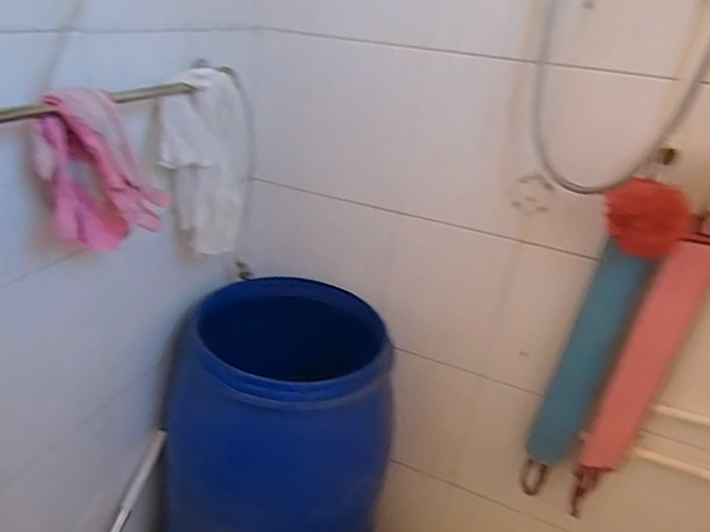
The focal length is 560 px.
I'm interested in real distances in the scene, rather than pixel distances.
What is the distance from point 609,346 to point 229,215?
76.6cm

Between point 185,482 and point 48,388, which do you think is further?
point 185,482

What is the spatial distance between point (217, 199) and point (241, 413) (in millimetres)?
459

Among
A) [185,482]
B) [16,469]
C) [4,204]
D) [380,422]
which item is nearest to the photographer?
[4,204]

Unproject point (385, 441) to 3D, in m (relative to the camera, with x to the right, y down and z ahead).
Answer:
(0.058, 0.351, 1.141)

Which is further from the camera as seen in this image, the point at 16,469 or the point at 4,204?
the point at 16,469

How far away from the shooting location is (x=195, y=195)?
1.015m

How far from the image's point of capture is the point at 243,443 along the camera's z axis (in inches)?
47.25

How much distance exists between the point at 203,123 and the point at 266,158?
0.310 m

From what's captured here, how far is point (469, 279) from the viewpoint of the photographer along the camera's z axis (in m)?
1.259

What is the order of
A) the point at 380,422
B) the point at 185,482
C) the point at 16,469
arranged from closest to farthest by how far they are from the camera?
1. the point at 16,469
2. the point at 380,422
3. the point at 185,482

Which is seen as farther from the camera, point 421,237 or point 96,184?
point 421,237

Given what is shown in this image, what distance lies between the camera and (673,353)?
109.4 cm

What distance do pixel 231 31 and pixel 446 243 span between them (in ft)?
2.066

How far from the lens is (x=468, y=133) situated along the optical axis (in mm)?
1166

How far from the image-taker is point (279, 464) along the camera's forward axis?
1188 millimetres

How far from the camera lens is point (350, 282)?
4.471 feet

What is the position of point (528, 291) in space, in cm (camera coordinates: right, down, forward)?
(35.4, 5.3, 121.3)

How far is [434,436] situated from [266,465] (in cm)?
43.5

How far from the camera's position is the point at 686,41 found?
953mm

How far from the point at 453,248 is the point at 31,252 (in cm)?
83.3

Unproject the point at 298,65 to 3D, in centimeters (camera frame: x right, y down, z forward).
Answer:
(-12.0, -42.1, 117.6)

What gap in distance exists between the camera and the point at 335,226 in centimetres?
133.0
